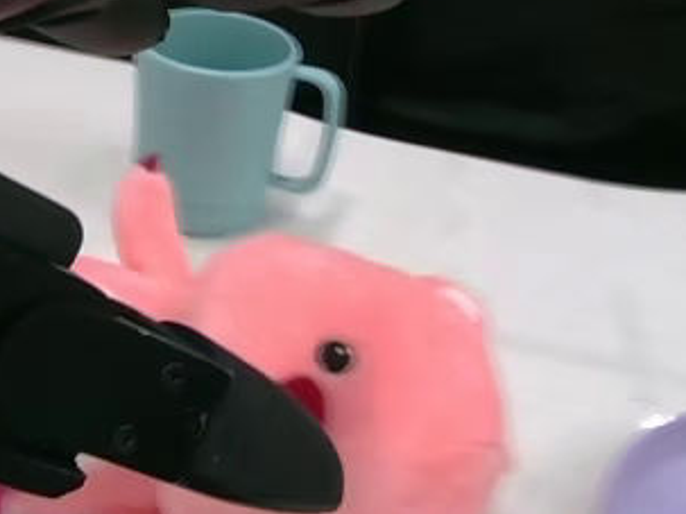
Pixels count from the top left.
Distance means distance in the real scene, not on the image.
dist the spot at pixel (395, 281) to the spot at pixel (406, 238)? Roughly is fine. Tell me briefly.

About 21 cm, straight-line.

From where the camera sits, does the spot at pixel (406, 238) lie nearer than the spot at pixel (395, 281)? Reply YES or NO.

NO

Is the spot at pixel (96, 377) nearer the camera than the spot at pixel (429, 512), or is it the reverse? Answer in a sentence.

The spot at pixel (96, 377) is closer to the camera.

Find out if the spot at pixel (363, 227) is farther than 100 cm from the camera
Reply YES or NO.

NO

How far is the spot at pixel (607, 315) from where the picture was taken? Roughly is fine. Answer in a sentence.

It's about 48 cm away.

What distance separates the spot at pixel (73, 512) from the camera? Roughly is fine. Answer in a sentence.

I'd estimate 28 cm.

how far apart the spot at pixel (429, 512) and the spot at pixel (96, 377)
Roughly is fine. Tell me briefly.

Estimated: 18 cm.

